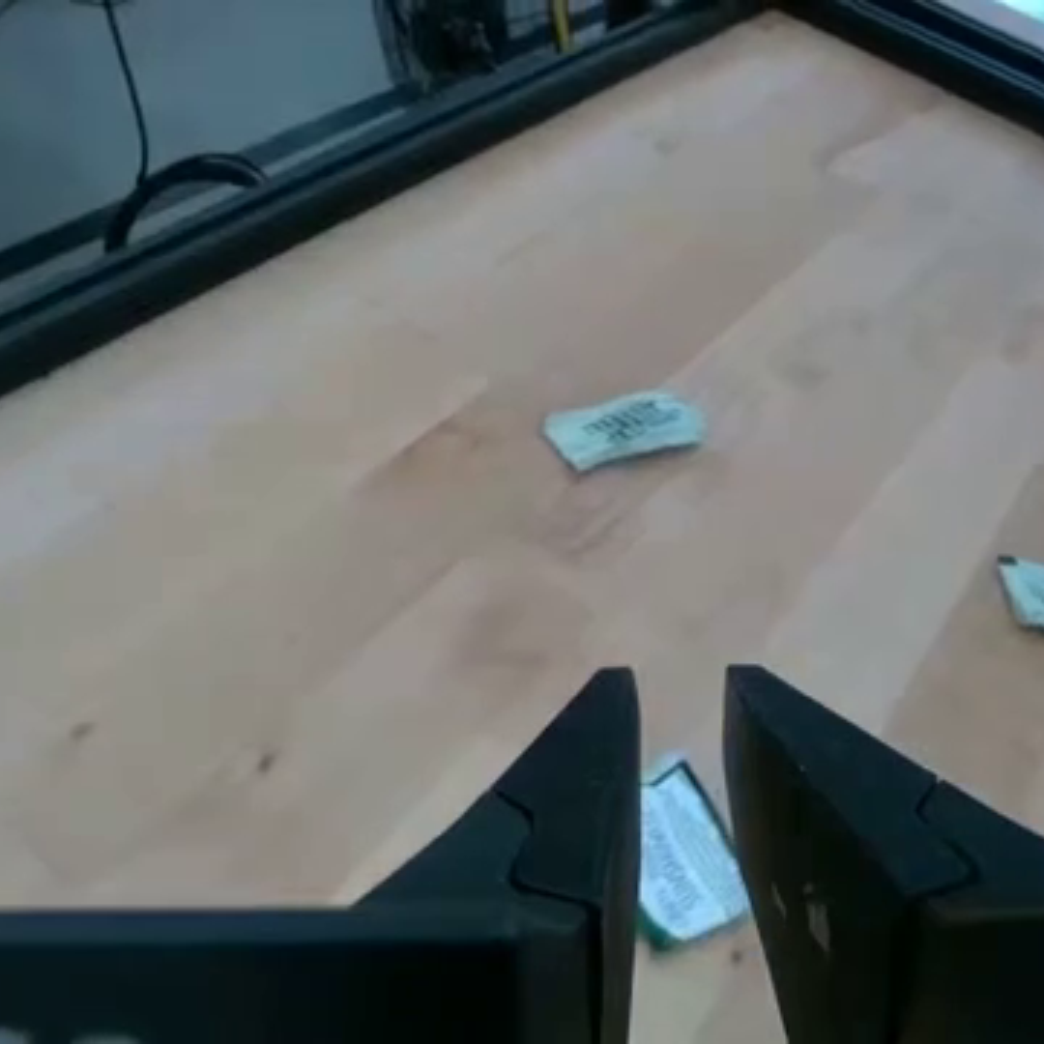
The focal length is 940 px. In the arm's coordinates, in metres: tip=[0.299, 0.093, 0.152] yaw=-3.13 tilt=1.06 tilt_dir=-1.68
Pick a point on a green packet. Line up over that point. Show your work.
Green packet: at (691, 897)
Going straight down, the gripper lands at: (499, 1019)
Gap right in the picture ≈ 0.049 m
Gap up in the picture ≈ 0.032 m
Picture right, in the arm's axes = (cos(yaw), sin(yaw)) = (cos(-3.13), sin(-3.13)) = (-1.000, -0.012)
Picture up, in the arm's axes = (-sin(yaw), cos(yaw)) = (0.012, -1.000)
Move = gap right · picture right + gap up · picture up = 0.049 · (-1.000, -0.012) + 0.032 · (0.012, -1.000) = (-0.049, -0.033) m
New position = tip + move = (0.299, 0.093) + (-0.049, -0.033) = (0.250, 0.060) m
Distance to move = √((-0.049)² + (-0.033)²) = 0.059 m
Already lined up (within 0.02 m)? 0.059 ≥ 0.02, so no
